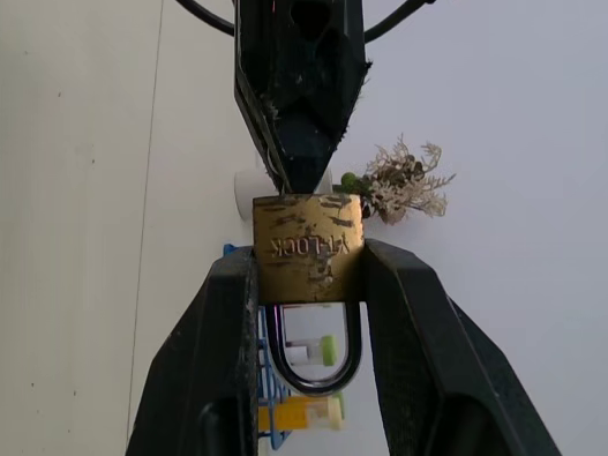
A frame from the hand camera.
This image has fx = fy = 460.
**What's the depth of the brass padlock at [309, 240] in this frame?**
Roughly 97 mm.

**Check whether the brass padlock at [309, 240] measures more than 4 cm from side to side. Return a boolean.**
False

